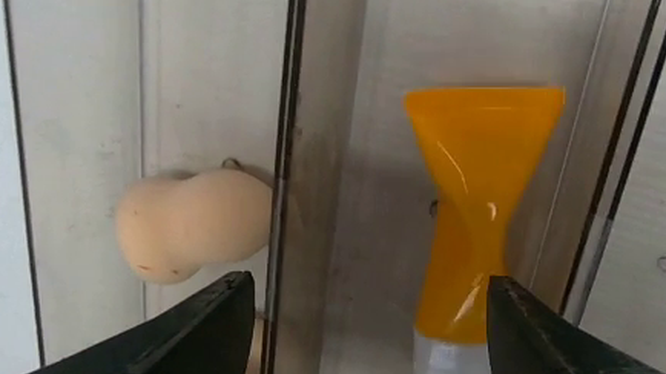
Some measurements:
Q: If the image were flipped horizontally, which would be further left, the orange tube at (478, 215) or the beige sponge at (186, 223)?
(A) the beige sponge
(B) the orange tube
A: B
Q: Were the wrist camera rolled upside down about its lens axis, would the beige sponge at (186, 223) show up to the right or left of the orange tube at (478, 215)?
(A) right
(B) left
A: A
